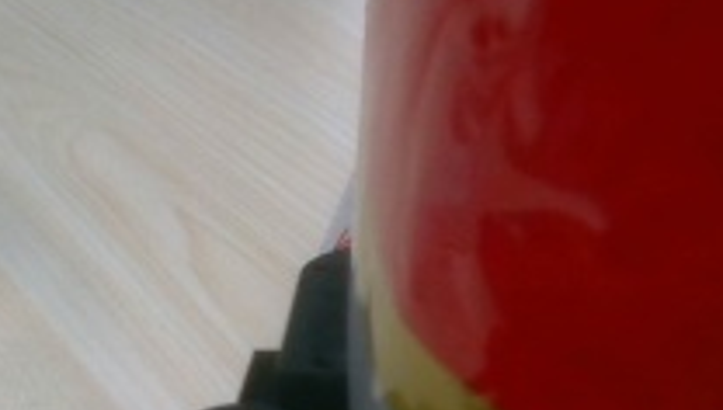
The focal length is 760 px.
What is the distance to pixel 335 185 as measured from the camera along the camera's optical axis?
34.1cm

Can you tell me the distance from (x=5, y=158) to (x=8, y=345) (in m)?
0.109

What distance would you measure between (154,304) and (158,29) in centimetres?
24.9

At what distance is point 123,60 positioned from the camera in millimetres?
403

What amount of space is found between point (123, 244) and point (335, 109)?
0.172 meters

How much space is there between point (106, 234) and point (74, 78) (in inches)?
5.19

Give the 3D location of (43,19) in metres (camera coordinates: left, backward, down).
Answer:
(0.174, -0.425, -0.101)

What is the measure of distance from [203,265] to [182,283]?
1.3 centimetres

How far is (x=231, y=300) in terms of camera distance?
0.841 feet

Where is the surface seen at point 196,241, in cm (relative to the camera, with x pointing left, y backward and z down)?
(6.1, -28.1, 1.4)

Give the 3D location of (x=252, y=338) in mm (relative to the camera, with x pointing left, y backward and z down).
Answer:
(35, -242, 43)

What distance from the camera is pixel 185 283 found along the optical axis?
0.259 meters

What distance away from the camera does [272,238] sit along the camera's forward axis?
29.5cm

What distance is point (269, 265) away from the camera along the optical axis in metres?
0.278

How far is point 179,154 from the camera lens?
0.333 m

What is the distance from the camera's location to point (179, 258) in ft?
0.886

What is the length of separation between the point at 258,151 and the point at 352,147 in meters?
0.051

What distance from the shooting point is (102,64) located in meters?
0.394
